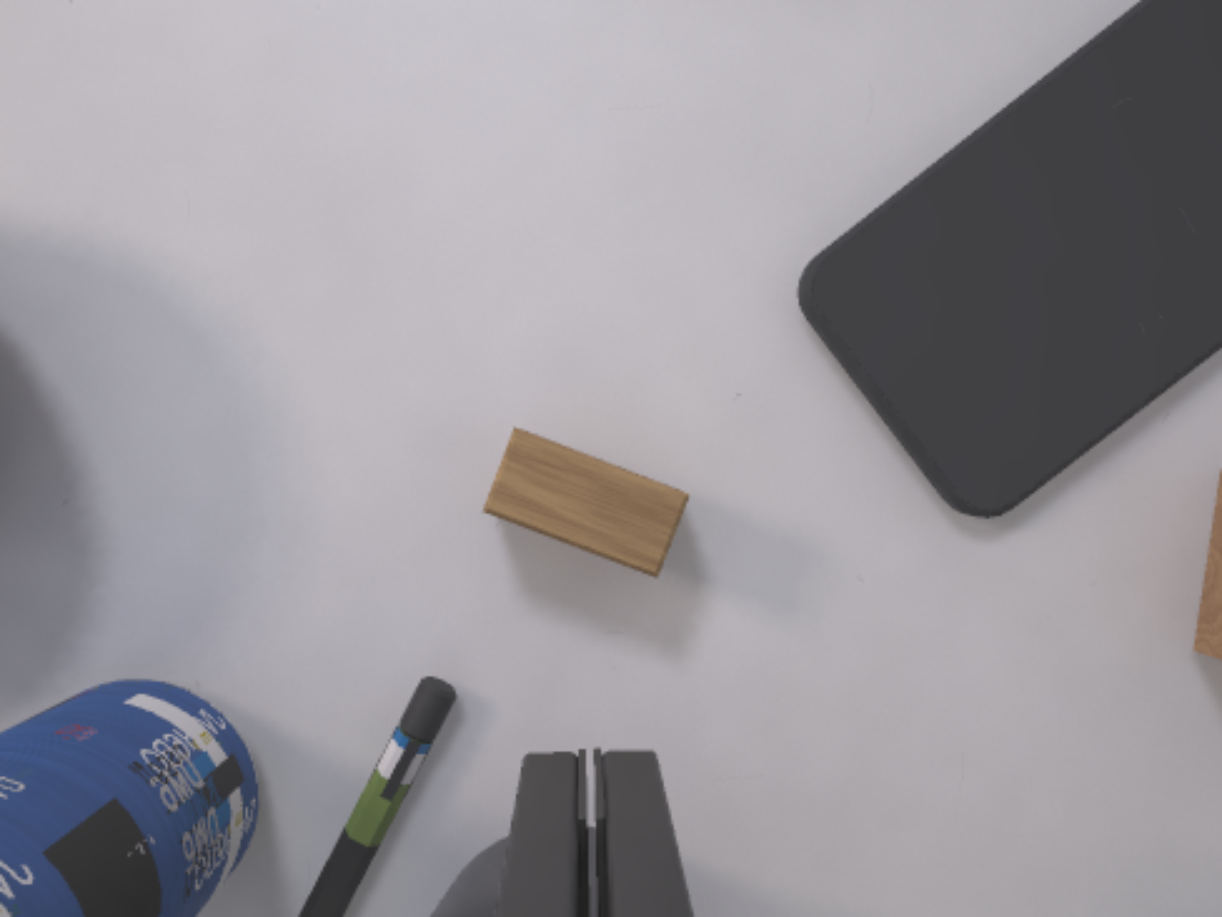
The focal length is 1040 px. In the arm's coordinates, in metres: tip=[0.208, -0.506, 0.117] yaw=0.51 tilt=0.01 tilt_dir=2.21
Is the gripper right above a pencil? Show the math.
Pencil: at (331, 895)
Where the gripper would land: (588, 676)
Gap right in the image ≈ -0.059 m
Gap up in the image ≈ -0.045 m
Image right, in the arm's axes = (cos(yaw), sin(yaw)) = (cos(0.51), sin(0.51)) = (0.873, 0.488)
Image up, in the arm's axes = (-sin(yaw), cos(yaw)) = (-0.488, 0.873)
Move = gap right * image right + gap up * image up = -0.059 * (0.873, 0.488) + (-0.045) * (-0.488, 0.873) = (-0.030, -0.068) m
Goal = tip + move = (0.208, -0.506) + (-0.030, -0.068) = (0.178, -0.574) m
Length of the move = sqrt((-0.030)^2 + (-0.068)^2) = 0.074 m
Lined up (within 0.02 m)? 0.074 >= 0.02, so no
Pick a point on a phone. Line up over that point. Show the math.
Phone: at (1128, 209)
Where the gripper would land: (588, 676)
Gap right in the image ≈ 0.117 m
Gap up in the image ≈ 0.099 m
Image right, in the arm's axes = (cos(yaw), sin(yaw)) = (cos(0.51), sin(0.51)) = (0.873, 0.488)
Image up, in the arm's axes = (-sin(yaw), cos(yaw)) = (-0.488, 0.873)
Move = gap right * image right + gap up * image up = 0.117 * (0.873, 0.488) + 0.099 * (-0.488, 0.873) = (0.054, 0.144) m
Goal = tip + move = (0.208, -0.506) + (0.054, 0.144) = (0.262, -0.362) m
Length of the move = sqrt(0.054^2 + 0.144^2) = 0.154 m
Lined up already (within 0.02 m)? 0.154 >= 0.02, so no
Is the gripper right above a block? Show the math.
Block: at (587, 502)
Where the gripper would land: (588, 676)
Gap right in the image ≈ 0.000 m
Gap up in the image ≈ 0.041 m
Image right, in the arm's axes = (cos(yaw), sin(yaw)) = (cos(0.51), sin(0.51)) = (0.873, 0.488)
Image up, in the arm's axes = (-sin(yaw), cos(yaw)) = (-0.488, 0.873)
Move = gap right * image right + gap up * image up = 0.000 * (0.873, 0.488) + 0.041 * (-0.488, 0.873) = (-0.020, 0.036) m
Goal = tip + move = (0.208, -0.506) + (-0.020, 0.036) = (0.188, -0.470) m
Length of the move = sqrt((-0.020)^2 + 0.036^2) = 0.041 m
Lined up (within 0.02 m)? 0.041 >= 0.02, so no
